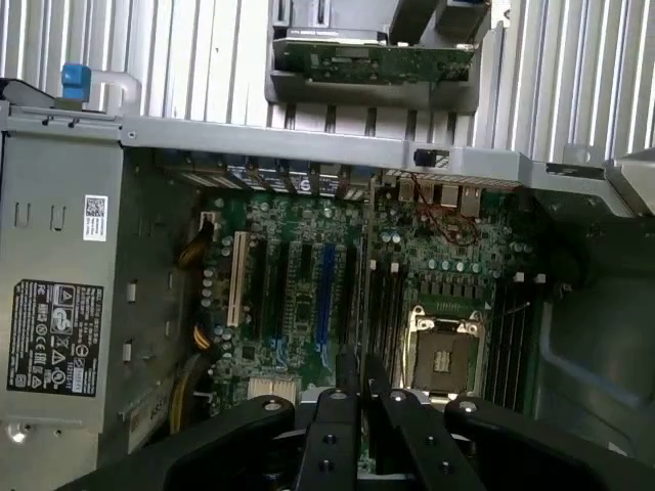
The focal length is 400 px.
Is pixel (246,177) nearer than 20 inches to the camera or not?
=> yes
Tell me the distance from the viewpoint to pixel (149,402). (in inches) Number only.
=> 11.8
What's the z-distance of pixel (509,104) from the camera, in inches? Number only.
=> 15.6
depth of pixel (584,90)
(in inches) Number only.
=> 15.6
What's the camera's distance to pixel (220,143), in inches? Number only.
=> 8.7
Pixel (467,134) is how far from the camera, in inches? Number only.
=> 15.6
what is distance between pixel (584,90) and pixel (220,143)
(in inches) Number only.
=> 14.8
